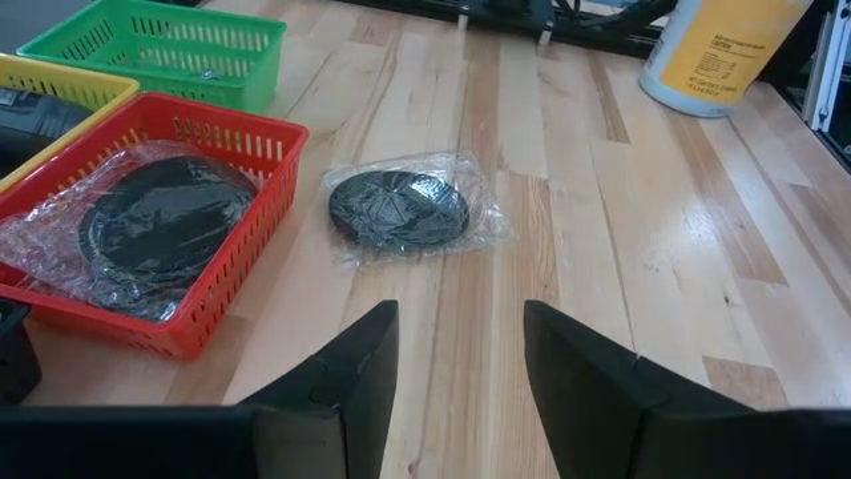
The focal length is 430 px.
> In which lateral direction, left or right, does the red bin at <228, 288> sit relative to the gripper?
left
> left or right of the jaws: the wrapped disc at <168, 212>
left
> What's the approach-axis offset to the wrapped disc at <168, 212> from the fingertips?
5.4 in
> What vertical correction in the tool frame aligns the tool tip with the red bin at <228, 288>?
1.7 in down
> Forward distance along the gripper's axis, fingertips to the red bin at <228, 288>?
4.2 in
